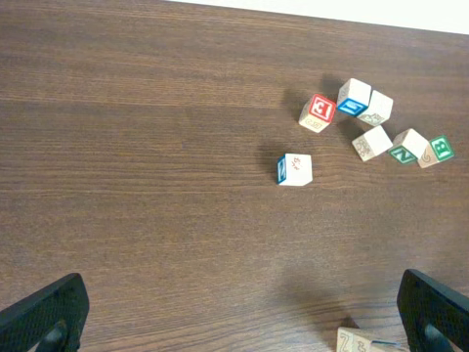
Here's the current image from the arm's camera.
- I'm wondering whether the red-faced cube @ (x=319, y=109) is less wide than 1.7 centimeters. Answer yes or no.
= no
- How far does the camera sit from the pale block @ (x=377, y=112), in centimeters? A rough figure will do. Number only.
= 40
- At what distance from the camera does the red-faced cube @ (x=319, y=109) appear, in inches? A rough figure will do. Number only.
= 15
